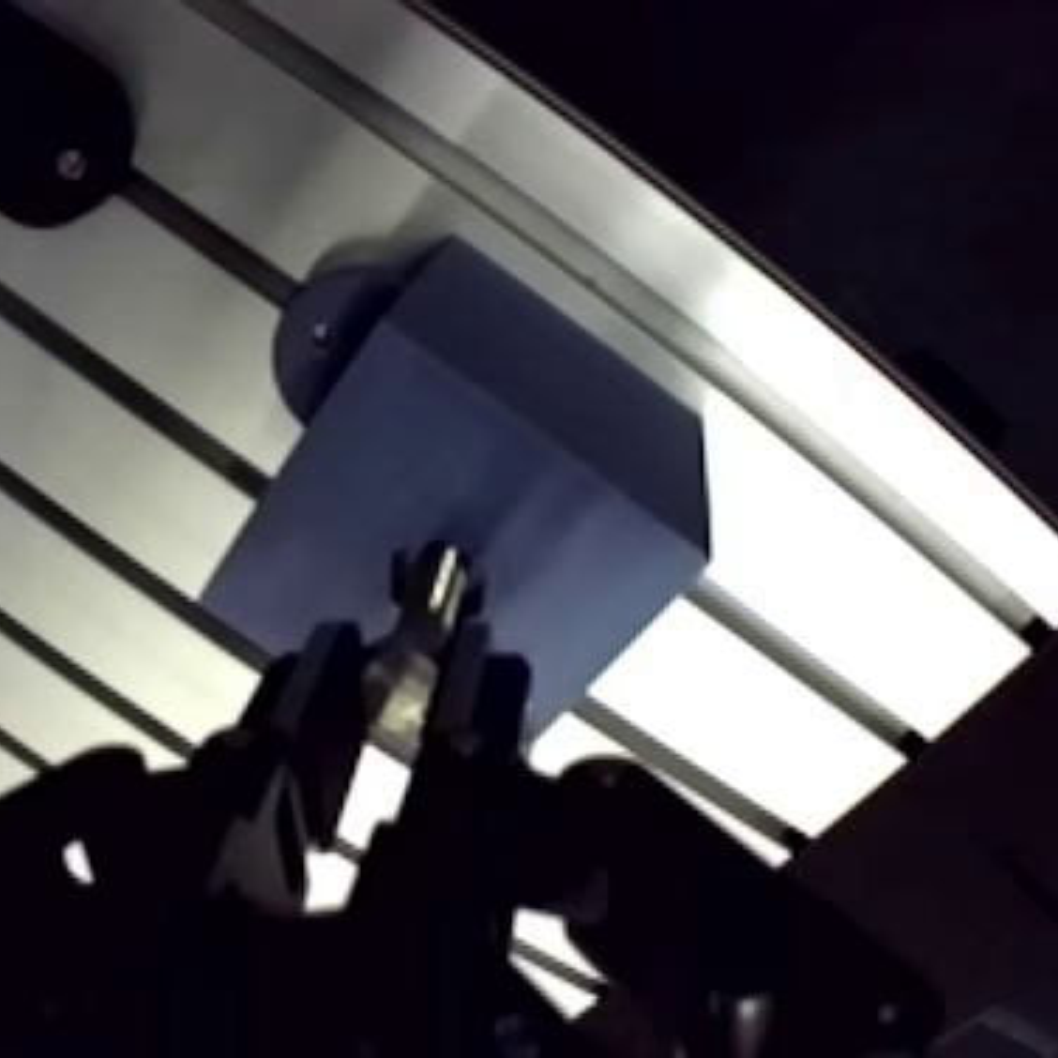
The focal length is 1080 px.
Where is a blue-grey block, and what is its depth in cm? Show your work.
Position in the image: (493, 443)
Opposite edges: (319, 413), (631, 640)
Size in pixels = sqrt((631 - 319)**2 + (640 - 413)**2) = 386 px
Physical size ~ 7.2 cm
Distance from the camera = focal length * physical size / size in pixels = 1080 * 7.2 / 386 = 20.1 cm
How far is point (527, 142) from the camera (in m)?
0.229
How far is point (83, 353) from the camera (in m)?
0.265
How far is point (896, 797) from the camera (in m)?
1.540
